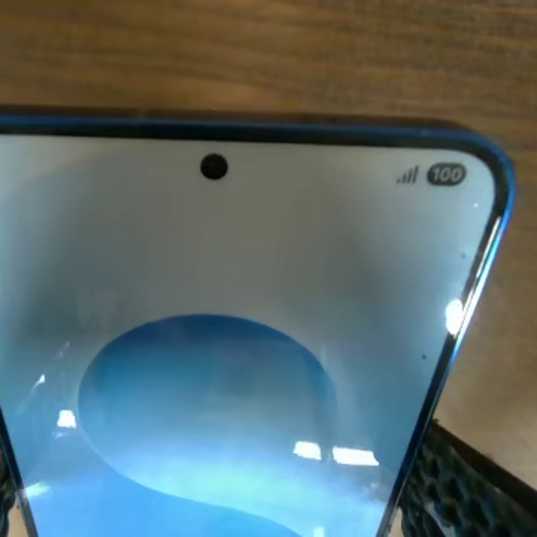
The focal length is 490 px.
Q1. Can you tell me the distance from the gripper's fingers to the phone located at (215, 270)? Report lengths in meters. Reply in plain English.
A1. 0.042 m, roughly.

